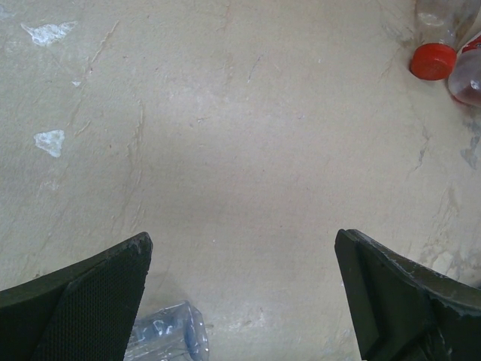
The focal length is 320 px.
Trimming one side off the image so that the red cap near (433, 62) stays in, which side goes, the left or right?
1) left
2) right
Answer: 1) left
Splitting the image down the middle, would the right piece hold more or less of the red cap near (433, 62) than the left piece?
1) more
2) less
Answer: 1) more
